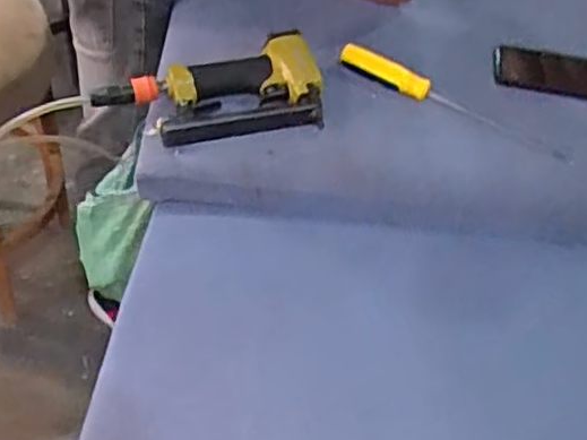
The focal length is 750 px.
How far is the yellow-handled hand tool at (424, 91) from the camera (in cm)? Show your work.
Edges: (342, 50), (567, 162)
Real size parallel to the image plane ≈ 28.7 cm
Size in the image = √((567 − 342)² + (162 − 50)²) = 251 px
Depth = focal length × real size ÷ size in the image = 750 × 28.7 ÷ 251 = 85.8 cm
